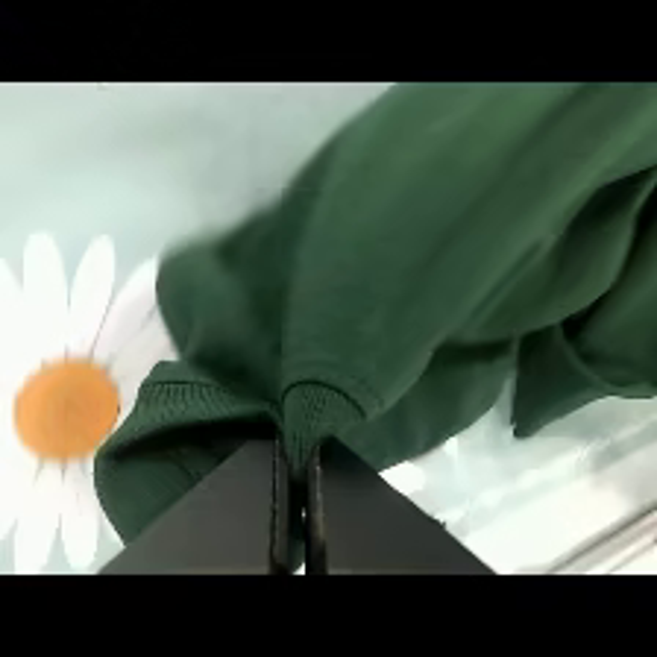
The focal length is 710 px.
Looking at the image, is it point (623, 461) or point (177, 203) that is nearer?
point (177, 203)

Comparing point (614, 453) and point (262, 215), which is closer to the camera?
point (262, 215)

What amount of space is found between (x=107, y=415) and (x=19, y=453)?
0.03m

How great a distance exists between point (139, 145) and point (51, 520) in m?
0.14

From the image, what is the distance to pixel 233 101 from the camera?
25.9 cm

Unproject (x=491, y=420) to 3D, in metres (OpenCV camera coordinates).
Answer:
(0.100, 0.044, 0.380)

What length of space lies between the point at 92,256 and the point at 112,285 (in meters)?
0.01

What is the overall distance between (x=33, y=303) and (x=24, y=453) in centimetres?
5.3

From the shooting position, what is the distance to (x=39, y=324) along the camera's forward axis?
239 millimetres

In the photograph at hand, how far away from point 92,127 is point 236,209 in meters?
0.06

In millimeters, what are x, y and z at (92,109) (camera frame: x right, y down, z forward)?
(-70, -76, 232)

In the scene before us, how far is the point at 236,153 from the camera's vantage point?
0.870 feet

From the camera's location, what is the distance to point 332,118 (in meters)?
0.29

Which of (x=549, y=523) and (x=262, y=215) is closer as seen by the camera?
(x=262, y=215)

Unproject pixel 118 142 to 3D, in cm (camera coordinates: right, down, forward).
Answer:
(-6.4, -6.7, 23.9)

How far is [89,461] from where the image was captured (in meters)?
0.26

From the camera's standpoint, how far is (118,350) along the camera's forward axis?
0.26 meters

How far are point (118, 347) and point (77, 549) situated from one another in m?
0.08

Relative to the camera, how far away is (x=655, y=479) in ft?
1.56

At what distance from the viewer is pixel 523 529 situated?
0.42 m

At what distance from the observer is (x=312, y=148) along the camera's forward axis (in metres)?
0.28
